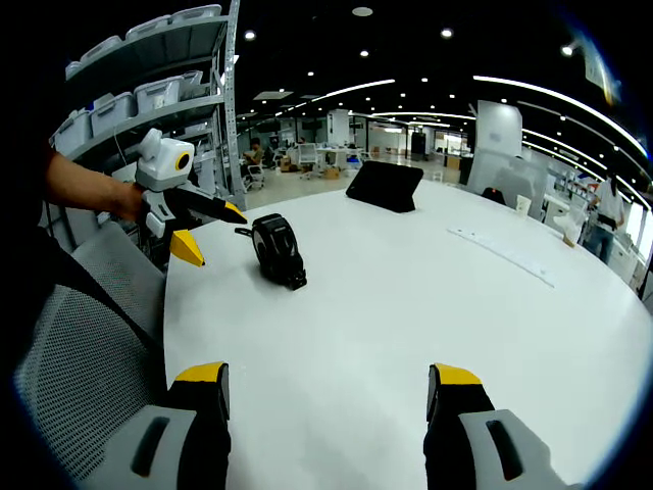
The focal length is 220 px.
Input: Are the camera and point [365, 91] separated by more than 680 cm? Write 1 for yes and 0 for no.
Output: 0
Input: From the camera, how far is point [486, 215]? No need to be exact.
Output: 56 cm.
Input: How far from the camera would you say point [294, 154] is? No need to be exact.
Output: 463 cm.
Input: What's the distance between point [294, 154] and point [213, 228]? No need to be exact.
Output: 481 cm.
